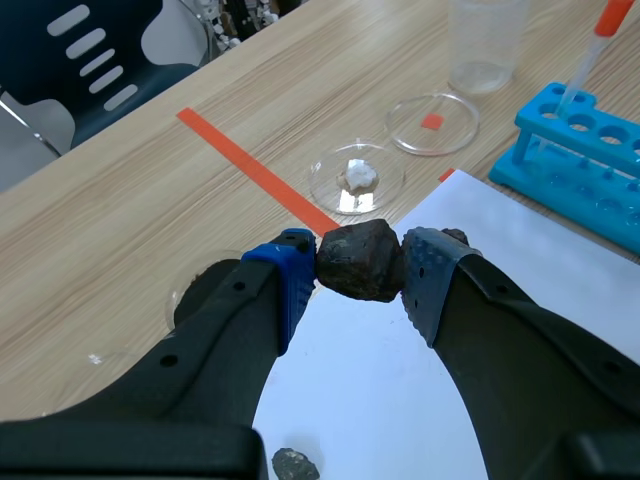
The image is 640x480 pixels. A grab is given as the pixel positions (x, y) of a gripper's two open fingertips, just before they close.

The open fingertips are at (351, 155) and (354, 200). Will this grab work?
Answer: Yes

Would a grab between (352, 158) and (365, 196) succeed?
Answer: Yes

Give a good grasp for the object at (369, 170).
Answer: [[333, 180], [386, 172]]

